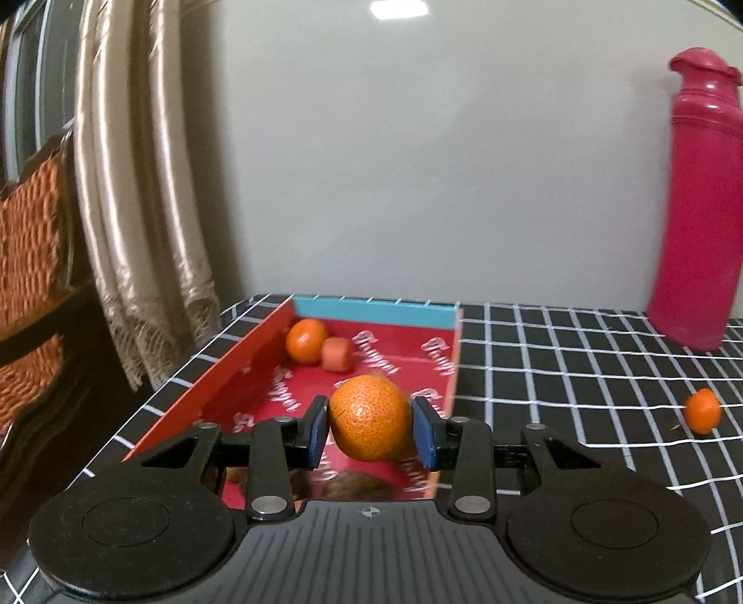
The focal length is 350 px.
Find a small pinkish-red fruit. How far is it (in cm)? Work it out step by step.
Position in the image: (336, 354)
Endpoints: (337, 337), (337, 371)
Apparent size = 371 - 337 = 34 px
Actual size ~ 3.1 cm
Depth = focal length * actual size / apparent size = 350 * 3.1 / 34 = 31.9 cm
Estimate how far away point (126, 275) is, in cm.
42.4
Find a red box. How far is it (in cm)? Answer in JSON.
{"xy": [218, 372], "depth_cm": 24.2}
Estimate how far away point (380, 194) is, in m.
0.454
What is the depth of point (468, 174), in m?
0.410
